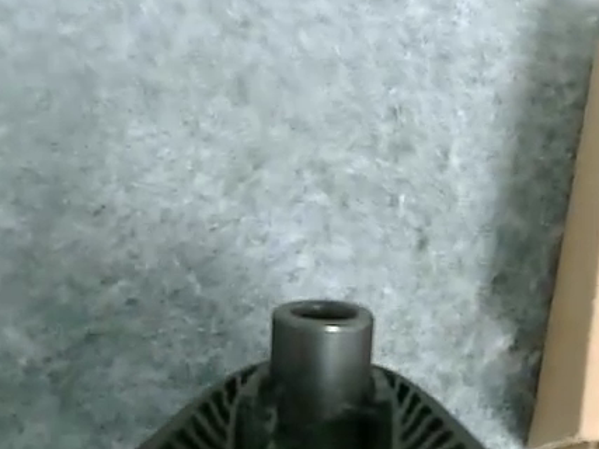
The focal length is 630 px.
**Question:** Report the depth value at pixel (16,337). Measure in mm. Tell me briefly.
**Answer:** It's about 190 millimeters away.

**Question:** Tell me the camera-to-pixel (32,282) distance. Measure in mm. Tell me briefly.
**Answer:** About 197 millimeters.

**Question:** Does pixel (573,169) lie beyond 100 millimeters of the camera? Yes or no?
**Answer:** Yes.

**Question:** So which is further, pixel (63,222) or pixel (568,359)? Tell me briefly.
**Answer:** Pixel (63,222) is deeper.

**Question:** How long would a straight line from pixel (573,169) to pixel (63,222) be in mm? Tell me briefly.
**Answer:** approx 168 millimeters

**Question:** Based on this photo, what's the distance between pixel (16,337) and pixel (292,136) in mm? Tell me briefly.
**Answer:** About 105 millimeters.

